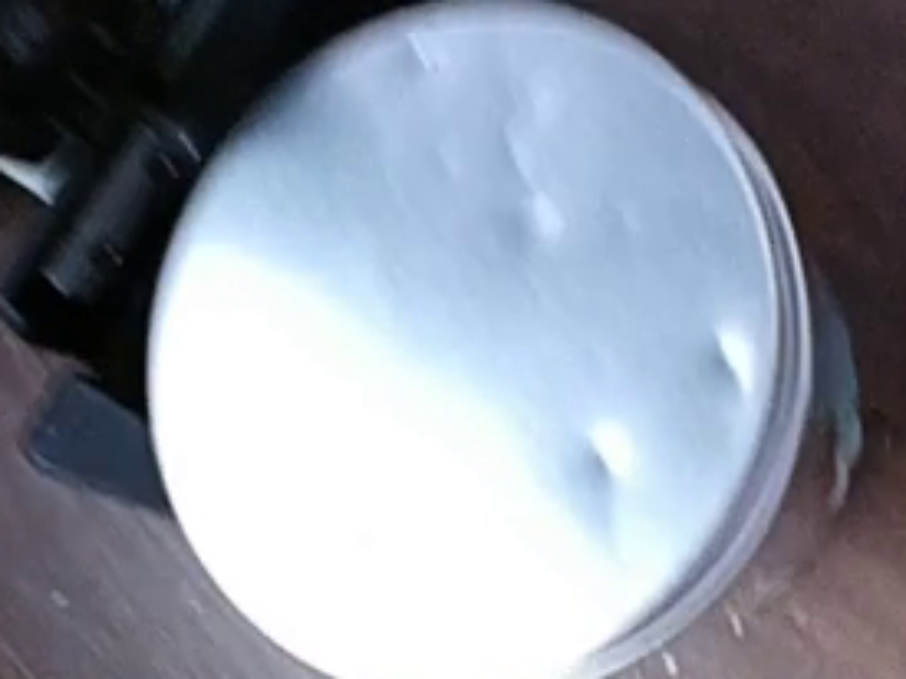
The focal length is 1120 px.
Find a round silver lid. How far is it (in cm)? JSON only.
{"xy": [479, 374], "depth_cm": 12.3}
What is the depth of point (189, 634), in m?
0.27
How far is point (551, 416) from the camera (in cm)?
11.8
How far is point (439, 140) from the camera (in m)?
0.13
